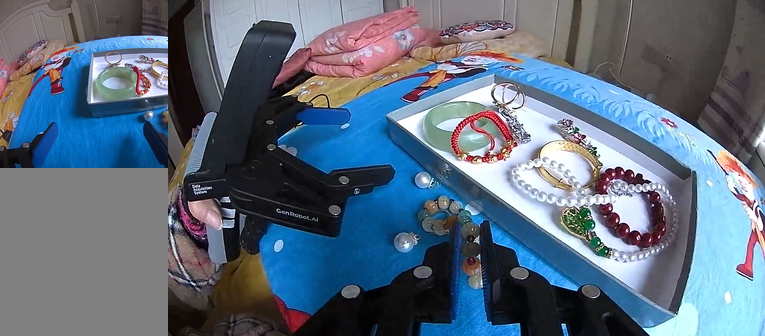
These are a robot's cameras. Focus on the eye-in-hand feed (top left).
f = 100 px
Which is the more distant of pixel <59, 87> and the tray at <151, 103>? Pixel <59, 87>
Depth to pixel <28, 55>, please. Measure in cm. Approximately 80.9 cm
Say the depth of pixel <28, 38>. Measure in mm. Approximately 1065 mm
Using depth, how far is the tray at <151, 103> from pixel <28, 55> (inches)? Approximately 37.6 in
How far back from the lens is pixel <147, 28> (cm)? Approximately 72.1 cm
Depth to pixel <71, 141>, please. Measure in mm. Approximately 126 mm
